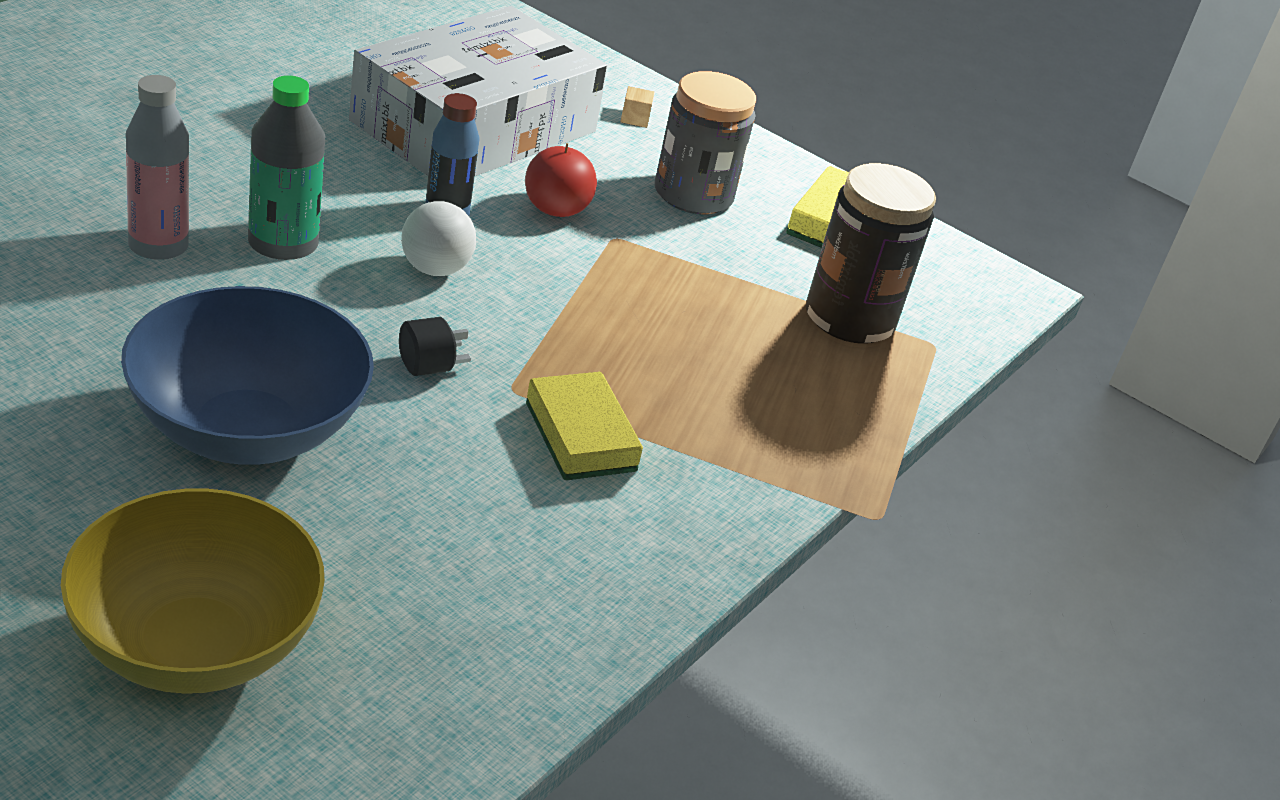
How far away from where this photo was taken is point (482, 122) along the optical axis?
1574 mm

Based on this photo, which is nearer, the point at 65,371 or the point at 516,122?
the point at 65,371

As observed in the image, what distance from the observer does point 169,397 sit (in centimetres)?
125.7

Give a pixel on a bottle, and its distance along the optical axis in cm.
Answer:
(286,174), 139.3 cm

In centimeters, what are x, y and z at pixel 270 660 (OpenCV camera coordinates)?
(-23.3, 16.5, 102.7)

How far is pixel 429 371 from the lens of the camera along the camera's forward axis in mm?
1344

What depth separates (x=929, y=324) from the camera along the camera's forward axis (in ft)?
5.09

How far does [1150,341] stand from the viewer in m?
2.60

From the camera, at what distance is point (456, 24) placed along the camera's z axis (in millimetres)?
1683

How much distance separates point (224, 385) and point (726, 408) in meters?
0.42

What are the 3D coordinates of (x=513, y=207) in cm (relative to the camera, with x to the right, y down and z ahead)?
(-12.3, -18.7, 158.1)

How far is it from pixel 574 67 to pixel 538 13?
0.29 meters

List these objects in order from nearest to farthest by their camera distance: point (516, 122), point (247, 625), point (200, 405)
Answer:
point (247, 625) < point (200, 405) < point (516, 122)

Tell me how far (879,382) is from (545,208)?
36.1 centimetres

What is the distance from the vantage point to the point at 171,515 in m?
1.12

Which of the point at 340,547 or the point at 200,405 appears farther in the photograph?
the point at 200,405

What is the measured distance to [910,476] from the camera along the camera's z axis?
2402 millimetres

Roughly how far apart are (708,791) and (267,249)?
842 mm

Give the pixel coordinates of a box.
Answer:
(487, 65)
